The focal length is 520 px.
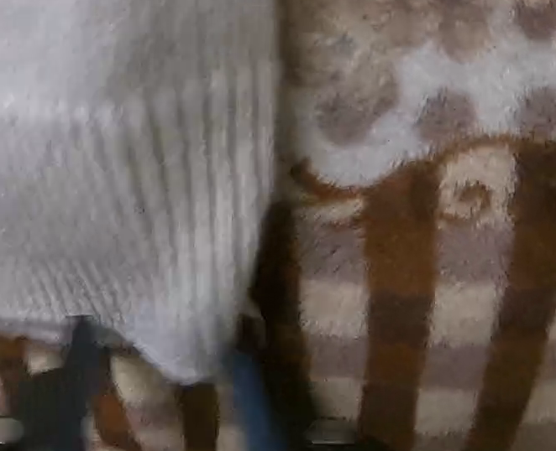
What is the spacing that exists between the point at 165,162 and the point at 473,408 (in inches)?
3.73

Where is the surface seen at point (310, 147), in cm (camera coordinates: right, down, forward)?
(0.6, -1.4, 9.5)

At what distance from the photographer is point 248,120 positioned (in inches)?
3.61

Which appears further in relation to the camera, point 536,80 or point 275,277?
point 275,277

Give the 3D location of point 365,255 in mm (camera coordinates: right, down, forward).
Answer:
(18, 6, 103)

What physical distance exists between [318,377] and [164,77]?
0.253 feet

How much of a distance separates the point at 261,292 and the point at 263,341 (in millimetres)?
14

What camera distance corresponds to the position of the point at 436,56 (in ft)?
0.266

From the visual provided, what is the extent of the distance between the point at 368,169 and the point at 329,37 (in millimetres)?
25

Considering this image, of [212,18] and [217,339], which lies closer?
[212,18]

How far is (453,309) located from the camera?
0.342 feet

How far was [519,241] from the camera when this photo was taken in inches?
3.73

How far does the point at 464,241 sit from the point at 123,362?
0.094 m

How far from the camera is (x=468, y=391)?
11.4 centimetres

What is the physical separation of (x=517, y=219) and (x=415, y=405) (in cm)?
5.3

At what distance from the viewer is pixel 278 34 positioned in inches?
3.47

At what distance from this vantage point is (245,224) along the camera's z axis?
0.326 ft

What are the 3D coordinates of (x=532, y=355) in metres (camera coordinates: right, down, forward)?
(0.061, 0.030, 0.106)

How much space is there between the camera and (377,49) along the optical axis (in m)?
0.083

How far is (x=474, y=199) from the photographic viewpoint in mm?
93

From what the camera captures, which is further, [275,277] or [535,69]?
[275,277]
